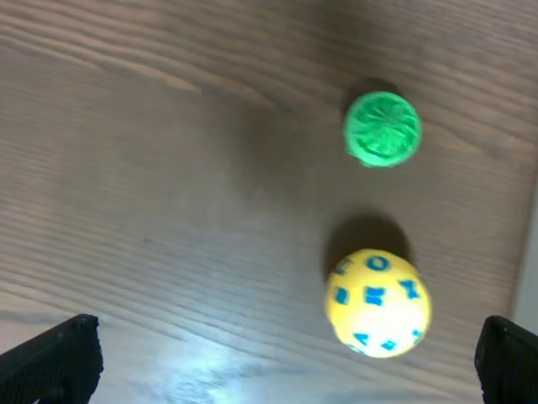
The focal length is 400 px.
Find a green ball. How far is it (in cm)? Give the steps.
Location: (381, 118)
Opposite edges: (345, 129), (420, 129)
Size in pixels = 420 - 345 = 75 px
Real size: about 5.3 cm
Depth = focal length * real size / size in pixels = 400 * 5.3 / 75 = 28.3 cm
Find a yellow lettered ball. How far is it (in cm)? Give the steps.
Location: (379, 301)
Opposite edges: (352, 254), (401, 352)
Size in pixels = sqrt((401 - 352)^2 + (352 - 254)^2) = 110 px
Real size: about 6.4 cm
Depth = focal length * real size / size in pixels = 400 * 6.4 / 110 = 23.3 cm
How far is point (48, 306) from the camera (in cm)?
28.1
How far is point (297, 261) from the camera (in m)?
0.291
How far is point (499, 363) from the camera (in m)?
0.088
